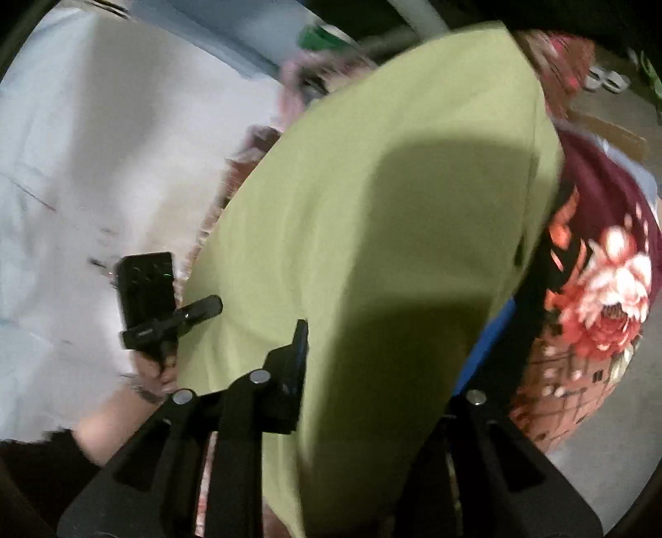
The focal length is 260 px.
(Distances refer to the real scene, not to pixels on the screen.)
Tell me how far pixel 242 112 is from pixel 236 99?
0.208 feet

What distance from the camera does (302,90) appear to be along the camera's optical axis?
0.652 m

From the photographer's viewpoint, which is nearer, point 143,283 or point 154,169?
point 143,283

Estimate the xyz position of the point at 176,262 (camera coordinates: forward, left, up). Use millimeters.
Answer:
(1084, 766, 26)

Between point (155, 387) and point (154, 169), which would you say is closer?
point (155, 387)

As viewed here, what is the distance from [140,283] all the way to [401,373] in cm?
24.5

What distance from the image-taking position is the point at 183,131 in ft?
2.597

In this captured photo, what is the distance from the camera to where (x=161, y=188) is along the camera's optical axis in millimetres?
873

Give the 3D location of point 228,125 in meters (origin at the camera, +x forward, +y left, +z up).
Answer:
(0.859, 0.424, 0.583)

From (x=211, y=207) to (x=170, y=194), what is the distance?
0.203 metres

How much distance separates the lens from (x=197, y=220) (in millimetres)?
1030

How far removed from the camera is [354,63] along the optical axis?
1.574ft

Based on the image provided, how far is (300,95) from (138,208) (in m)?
0.829

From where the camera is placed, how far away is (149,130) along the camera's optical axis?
71.6cm

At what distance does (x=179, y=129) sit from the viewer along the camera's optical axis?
0.778m

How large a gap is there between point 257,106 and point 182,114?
31.9 centimetres

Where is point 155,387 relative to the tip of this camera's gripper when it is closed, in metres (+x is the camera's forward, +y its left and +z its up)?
(0.071, 0.188, -0.089)

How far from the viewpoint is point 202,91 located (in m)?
0.730

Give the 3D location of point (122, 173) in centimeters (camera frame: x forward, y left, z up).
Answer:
(74.5, 88.5, 40.2)

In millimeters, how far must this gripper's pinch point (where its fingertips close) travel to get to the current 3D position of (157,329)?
174

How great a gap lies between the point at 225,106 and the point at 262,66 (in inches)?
8.97

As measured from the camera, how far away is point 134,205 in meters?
0.847

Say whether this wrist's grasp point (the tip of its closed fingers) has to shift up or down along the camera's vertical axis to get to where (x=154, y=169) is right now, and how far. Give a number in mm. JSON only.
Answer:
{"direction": "up", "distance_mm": 448}
